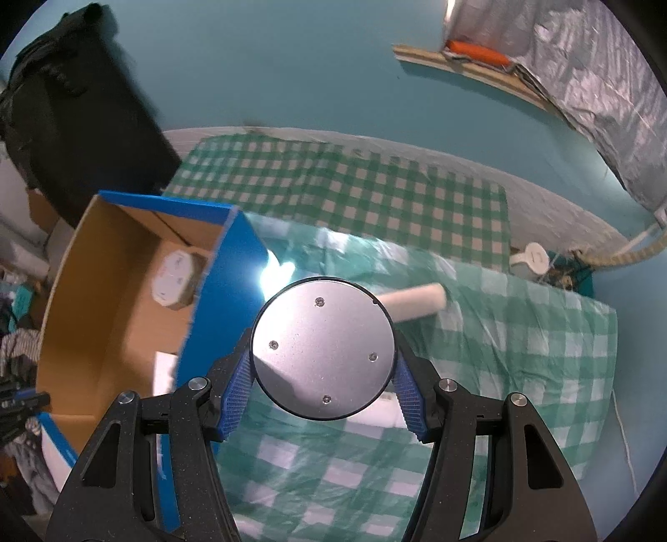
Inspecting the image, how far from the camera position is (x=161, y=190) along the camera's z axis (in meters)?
1.023

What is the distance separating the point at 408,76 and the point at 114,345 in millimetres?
785

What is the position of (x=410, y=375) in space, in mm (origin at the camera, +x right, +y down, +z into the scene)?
(32, 39, 84)

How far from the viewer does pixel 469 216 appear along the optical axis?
63.1 centimetres

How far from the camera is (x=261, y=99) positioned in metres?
0.670

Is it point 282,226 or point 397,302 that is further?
point 282,226

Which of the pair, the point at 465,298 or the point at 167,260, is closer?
the point at 465,298

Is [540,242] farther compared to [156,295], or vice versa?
[540,242]

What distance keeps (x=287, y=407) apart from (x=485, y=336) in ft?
0.712

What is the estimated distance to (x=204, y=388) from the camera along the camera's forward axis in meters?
0.073

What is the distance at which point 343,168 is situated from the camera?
71.8 cm

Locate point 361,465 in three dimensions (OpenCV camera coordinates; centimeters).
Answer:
(3.6, 18.3, 18.7)

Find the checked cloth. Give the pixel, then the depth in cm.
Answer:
[521, 355], 20.2 cm

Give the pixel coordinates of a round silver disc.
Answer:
(323, 348)

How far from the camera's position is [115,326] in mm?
265

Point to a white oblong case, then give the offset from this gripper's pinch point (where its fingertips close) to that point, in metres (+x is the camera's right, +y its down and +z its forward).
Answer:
(417,307), offset (0.079, -0.005, 0.077)

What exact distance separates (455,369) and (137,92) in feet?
4.309

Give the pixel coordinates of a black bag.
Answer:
(79, 138)

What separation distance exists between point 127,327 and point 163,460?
22.2 cm

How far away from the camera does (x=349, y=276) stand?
0.845 feet

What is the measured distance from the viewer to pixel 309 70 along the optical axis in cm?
53.3
